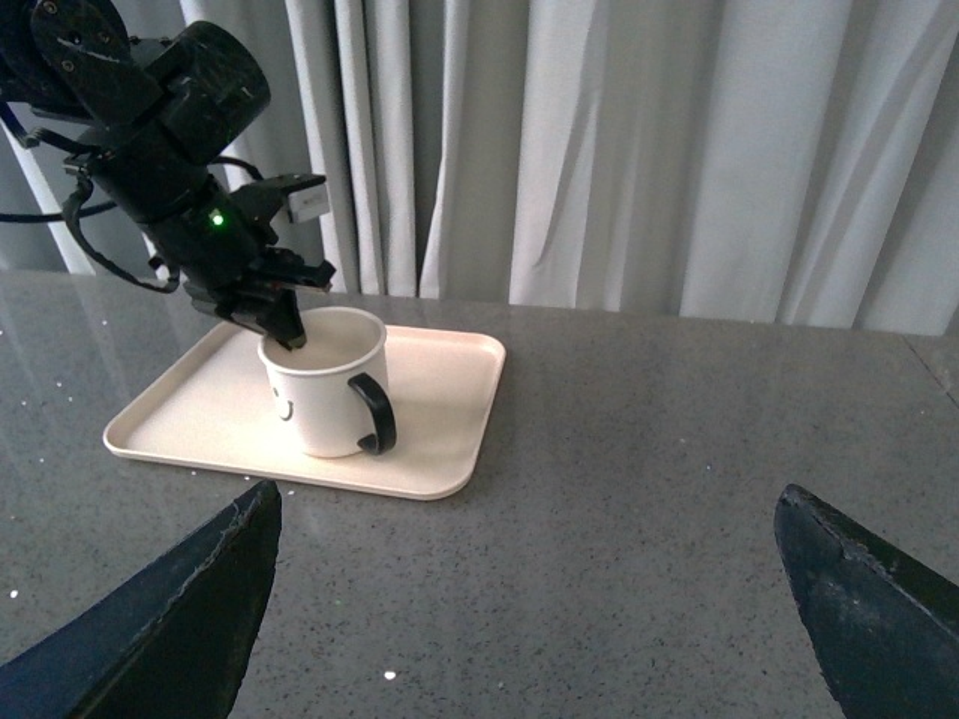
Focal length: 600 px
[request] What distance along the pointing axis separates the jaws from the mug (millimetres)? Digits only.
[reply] 278
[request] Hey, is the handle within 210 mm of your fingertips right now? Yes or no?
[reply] No.
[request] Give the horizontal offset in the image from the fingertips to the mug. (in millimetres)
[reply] left by 112
